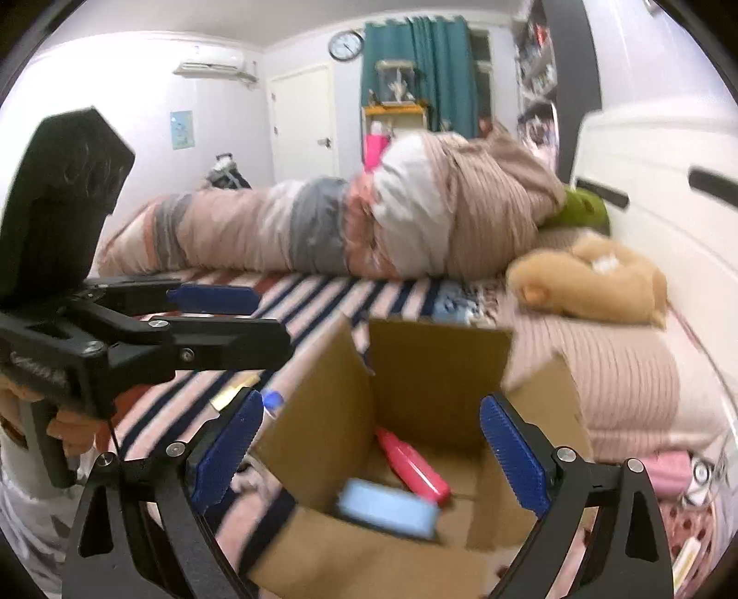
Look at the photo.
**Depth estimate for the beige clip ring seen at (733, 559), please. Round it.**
Beige clip ring not found

**Give the pixel coordinates of any box.**
(429, 369)

